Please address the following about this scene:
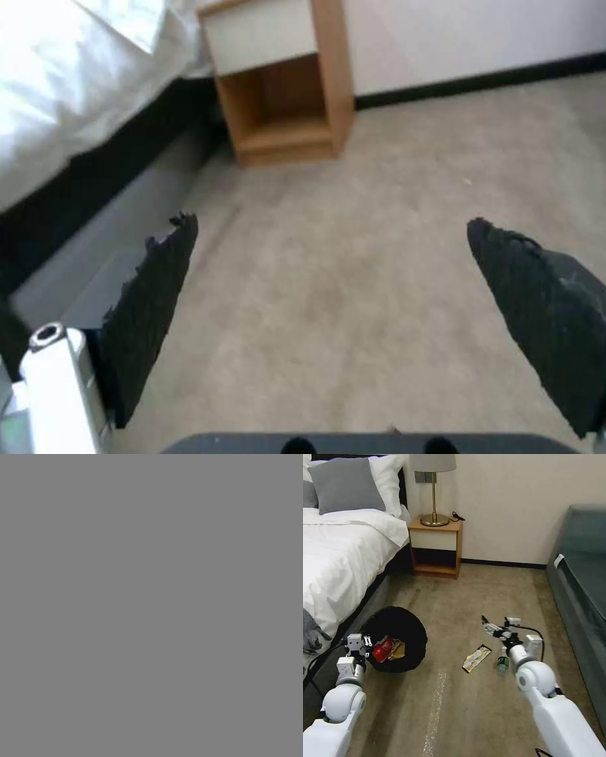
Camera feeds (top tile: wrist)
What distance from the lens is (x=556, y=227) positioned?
645mm

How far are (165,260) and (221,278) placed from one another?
741 millimetres

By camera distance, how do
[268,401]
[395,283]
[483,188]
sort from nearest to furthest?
[268,401] < [395,283] < [483,188]

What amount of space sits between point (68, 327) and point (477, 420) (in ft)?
1.697

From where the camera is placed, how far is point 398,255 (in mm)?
710

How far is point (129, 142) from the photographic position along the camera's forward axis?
2.874 feet

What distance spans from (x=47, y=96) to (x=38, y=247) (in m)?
0.235

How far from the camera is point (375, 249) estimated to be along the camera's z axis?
742 mm

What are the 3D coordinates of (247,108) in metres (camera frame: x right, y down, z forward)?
(-0.218, -0.354, 1.264)

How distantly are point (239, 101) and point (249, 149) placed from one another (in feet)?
0.483

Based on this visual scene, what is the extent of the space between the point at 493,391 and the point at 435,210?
1.242 feet

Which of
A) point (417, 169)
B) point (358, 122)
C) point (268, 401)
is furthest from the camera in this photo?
point (358, 122)

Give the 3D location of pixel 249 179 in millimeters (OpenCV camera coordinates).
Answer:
(-195, -129, 1156)

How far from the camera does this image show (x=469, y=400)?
470 millimetres

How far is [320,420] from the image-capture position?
1.669 feet

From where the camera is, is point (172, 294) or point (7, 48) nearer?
point (172, 294)

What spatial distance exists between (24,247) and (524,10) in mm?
1429

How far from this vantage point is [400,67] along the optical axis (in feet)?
3.938

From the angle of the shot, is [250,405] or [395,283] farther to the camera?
[395,283]

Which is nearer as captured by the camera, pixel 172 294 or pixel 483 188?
pixel 172 294

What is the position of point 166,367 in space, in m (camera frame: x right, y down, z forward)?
(-0.283, 0.221, 0.663)

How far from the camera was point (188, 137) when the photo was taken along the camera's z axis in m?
1.255

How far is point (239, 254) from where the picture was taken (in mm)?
866
